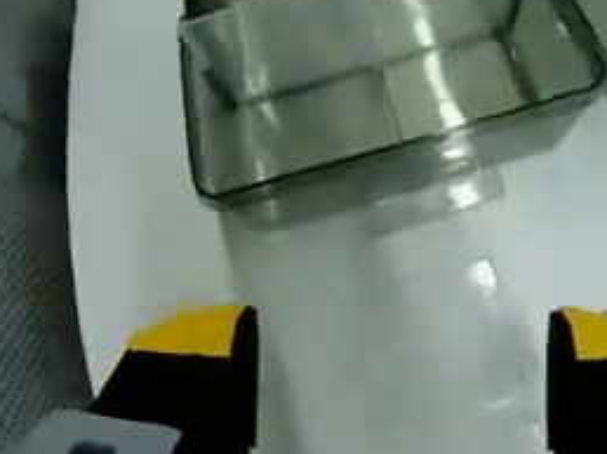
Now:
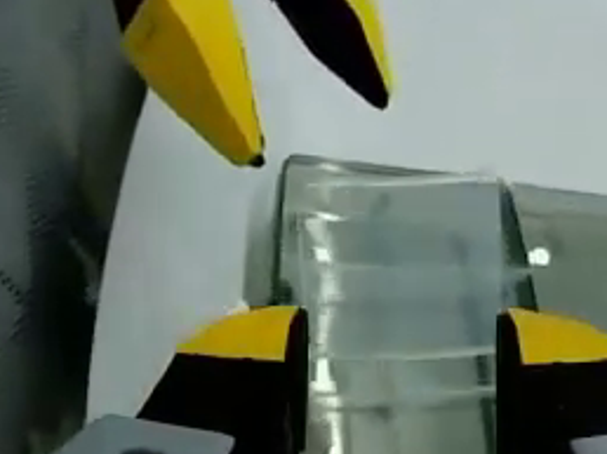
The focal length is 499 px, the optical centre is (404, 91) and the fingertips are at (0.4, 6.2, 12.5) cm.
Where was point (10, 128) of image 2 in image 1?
out of view
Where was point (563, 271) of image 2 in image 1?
out of view
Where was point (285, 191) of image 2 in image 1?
out of view
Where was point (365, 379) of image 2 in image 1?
[336, 45]
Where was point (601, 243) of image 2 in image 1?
out of view
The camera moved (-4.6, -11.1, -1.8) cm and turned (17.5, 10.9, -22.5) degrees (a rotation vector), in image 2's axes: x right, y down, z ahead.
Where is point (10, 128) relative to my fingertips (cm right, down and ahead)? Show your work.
In image 1: out of view, so can't triangulate
Depth ~ 18.6 cm
Right of the camera ~ -19.1 cm
Down from the camera ~ 1.8 cm
From the fingertips = (right, down, depth) - fingertips = (-19.1, 1.8, 18.6) - (0.4, 6.2, 12.5) = (-19.5, -4.4, 6.1) cm
Is that point where the fingertips would close? no
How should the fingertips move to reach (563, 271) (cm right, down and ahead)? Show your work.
In image 1: out of view, so can't triangulate
Depth ~ 25.0 cm
Right of the camera ~ 8.7 cm
Down from the camera ~ 9.9 cm
From the fingertips = (right, down, depth) - fingertips = (8.7, 9.9, 25.0) - (0.4, 6.2, 12.5) = (8.3, 3.7, 12.5) cm
Is that point where the fingertips would close? no
